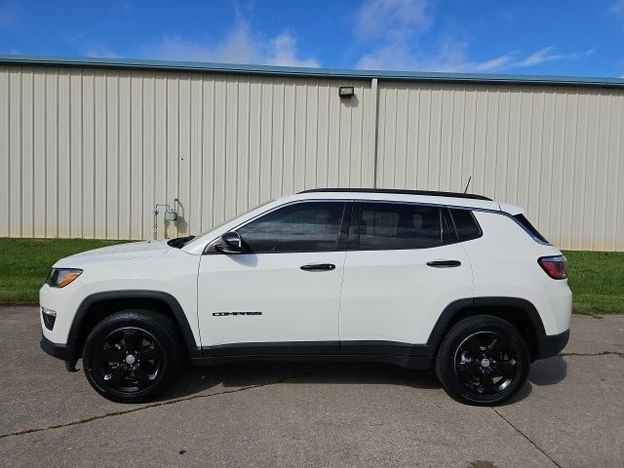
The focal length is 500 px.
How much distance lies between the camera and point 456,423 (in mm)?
3797

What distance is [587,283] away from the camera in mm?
9242

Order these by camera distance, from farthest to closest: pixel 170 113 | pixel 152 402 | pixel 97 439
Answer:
pixel 170 113 > pixel 152 402 > pixel 97 439

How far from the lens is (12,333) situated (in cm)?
586

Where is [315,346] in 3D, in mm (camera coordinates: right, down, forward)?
(28, 931, 4102)

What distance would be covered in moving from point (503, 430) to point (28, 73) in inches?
506

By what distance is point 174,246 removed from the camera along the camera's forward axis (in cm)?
443

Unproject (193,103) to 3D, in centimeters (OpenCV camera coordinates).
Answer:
(-291, -320, 1220)

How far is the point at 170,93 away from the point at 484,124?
310 inches

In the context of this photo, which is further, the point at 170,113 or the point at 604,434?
the point at 170,113

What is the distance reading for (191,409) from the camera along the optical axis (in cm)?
396

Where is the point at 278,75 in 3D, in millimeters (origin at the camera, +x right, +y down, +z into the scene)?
(-827, -3896, 12195)

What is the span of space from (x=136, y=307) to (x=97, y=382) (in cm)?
66

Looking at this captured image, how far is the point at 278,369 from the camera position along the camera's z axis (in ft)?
16.1

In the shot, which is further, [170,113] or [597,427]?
[170,113]

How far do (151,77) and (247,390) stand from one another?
32.7 feet

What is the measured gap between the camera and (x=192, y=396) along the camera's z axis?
4.21m

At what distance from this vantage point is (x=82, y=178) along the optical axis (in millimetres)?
12219

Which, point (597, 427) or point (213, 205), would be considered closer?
point (597, 427)

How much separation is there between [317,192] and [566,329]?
2.45 meters

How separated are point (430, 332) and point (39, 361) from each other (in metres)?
3.84

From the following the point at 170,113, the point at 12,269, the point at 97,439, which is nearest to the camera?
the point at 97,439

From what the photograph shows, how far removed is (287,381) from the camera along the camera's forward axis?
180 inches
